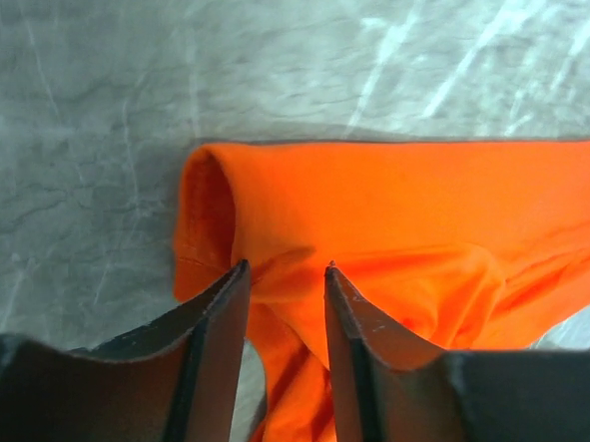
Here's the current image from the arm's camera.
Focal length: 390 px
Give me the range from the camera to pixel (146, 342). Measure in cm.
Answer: 7.5 centimeters.
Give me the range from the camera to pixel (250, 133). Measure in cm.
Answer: 14.9 centimeters.
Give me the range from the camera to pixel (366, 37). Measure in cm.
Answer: 16.3 centimeters.
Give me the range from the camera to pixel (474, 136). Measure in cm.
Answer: 23.0 centimeters.
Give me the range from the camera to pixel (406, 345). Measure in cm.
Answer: 7.6 centimeters.
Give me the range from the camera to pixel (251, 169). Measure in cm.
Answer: 15.1 centimeters.
